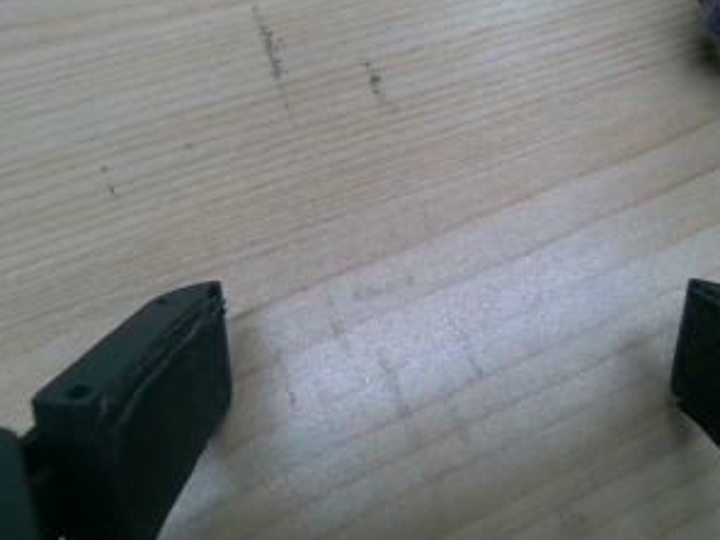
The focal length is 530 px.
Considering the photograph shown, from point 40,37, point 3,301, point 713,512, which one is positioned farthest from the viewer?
point 40,37

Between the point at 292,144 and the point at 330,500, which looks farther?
the point at 292,144

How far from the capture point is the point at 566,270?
107 mm

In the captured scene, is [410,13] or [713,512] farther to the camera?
[410,13]

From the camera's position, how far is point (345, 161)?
0.385 feet

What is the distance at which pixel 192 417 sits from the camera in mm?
78

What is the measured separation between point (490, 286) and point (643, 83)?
0.210 ft

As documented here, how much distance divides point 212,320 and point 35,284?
52 millimetres

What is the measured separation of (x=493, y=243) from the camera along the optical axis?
4.31 inches

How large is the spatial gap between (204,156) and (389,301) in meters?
0.053

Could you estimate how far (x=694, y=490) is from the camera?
9.2 cm

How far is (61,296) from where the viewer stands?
110 millimetres

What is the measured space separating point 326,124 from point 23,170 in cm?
6.8

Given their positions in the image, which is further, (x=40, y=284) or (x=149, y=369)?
(x=40, y=284)

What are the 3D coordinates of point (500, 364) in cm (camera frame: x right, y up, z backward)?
(2.8, -1.9, -10.1)

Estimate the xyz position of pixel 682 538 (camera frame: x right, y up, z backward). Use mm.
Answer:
(58, -48, -90)

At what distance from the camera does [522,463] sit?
9.5cm

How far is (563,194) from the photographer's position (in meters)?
0.112

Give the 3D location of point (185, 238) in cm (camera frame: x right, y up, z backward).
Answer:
(-3.7, 0.7, -11.3)

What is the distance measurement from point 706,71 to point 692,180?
3.1 centimetres

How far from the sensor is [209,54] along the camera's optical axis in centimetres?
12.8

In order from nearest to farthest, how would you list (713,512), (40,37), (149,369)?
(149,369)
(713,512)
(40,37)

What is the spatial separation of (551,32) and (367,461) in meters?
0.108
